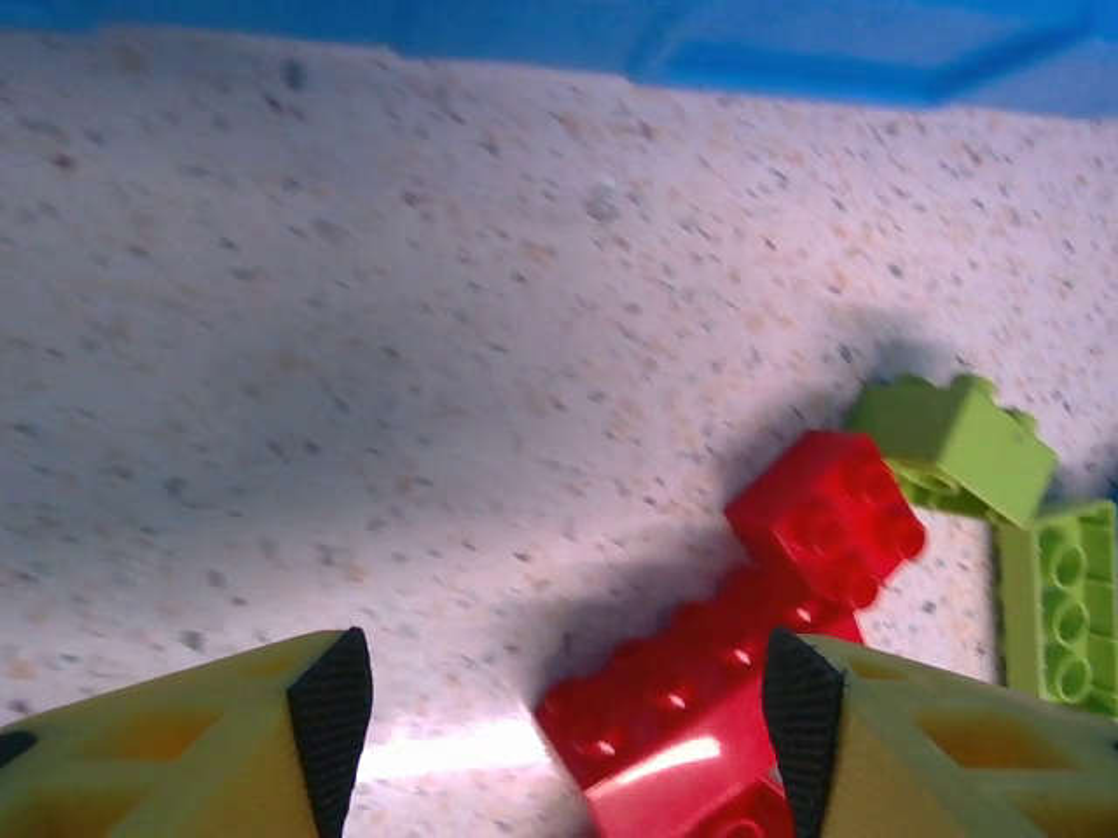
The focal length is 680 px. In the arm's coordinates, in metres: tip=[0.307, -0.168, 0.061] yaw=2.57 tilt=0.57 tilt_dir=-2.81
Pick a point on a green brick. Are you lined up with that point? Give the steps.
Green brick: pixel (965, 454)
Where the gripper would land: (479, 575)
Gap right in the picture: about 0.096 m
Gap up in the picture: about 0.025 m
Picture right, in the arm's axes = (cos(yaw), sin(yaw)) = (cos(2.57), sin(2.57)) = (-0.841, 0.541)
Picture up, in the arm's axes = (-sin(yaw), cos(yaw)) = (-0.541, -0.841)
Move = gap right * picture right + gap up * picture up = 0.096 * (-0.841, 0.541) + 0.025 * (-0.541, -0.841) = (-0.094, 0.031) m
New position = tip + move = (0.307, -0.168) + (-0.094, 0.031) = (0.213, -0.137) m
Distance to move = sqrt((-0.094)^2 + 0.031^2) = 0.099 m
Lined up (within 0.02 m)? 0.099 >= 0.02, so no
